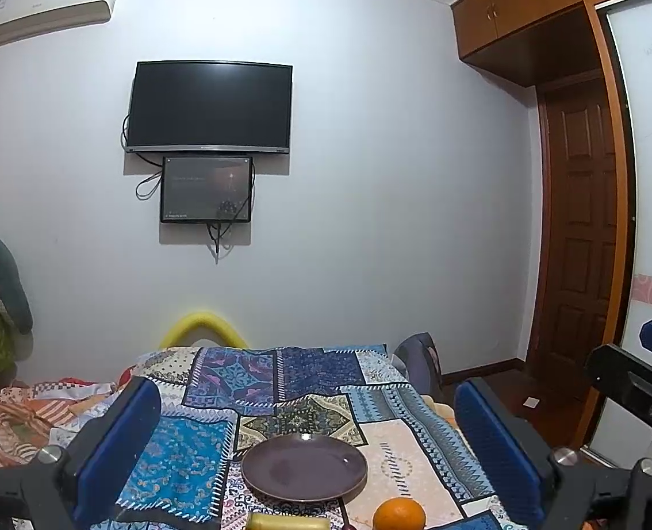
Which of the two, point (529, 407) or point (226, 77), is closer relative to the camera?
point (226, 77)

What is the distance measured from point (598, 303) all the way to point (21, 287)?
300.3cm

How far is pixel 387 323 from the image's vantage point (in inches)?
72.47

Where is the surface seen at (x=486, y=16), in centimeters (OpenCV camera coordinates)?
(92.9, -141.7, 149.4)

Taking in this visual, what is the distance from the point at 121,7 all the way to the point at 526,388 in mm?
3208

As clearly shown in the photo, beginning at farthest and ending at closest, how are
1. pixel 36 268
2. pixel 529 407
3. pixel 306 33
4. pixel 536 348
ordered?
pixel 536 348
pixel 529 407
pixel 306 33
pixel 36 268

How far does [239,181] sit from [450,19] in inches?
68.18

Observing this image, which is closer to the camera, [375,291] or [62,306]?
[62,306]

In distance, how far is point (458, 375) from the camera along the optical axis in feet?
6.76

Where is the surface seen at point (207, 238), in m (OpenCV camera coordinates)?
(-0.524, -0.121, 1.506)

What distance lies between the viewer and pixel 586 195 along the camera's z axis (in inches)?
66.06

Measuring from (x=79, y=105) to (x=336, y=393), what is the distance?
162.7 cm

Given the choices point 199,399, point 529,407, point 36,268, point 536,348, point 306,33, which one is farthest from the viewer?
point 536,348

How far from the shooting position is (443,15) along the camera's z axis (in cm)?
175.9

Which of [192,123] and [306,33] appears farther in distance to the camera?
[306,33]

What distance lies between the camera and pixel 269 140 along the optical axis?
1.48 metres

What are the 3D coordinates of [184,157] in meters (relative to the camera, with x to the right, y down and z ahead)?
(-0.590, -0.461, 1.366)

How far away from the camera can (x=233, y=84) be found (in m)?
1.40

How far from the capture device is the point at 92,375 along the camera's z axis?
1.38 metres

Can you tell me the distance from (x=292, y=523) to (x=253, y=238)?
1.33 m

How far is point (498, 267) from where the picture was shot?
206.2cm

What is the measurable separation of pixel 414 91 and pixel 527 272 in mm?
1409

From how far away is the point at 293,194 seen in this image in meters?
1.60
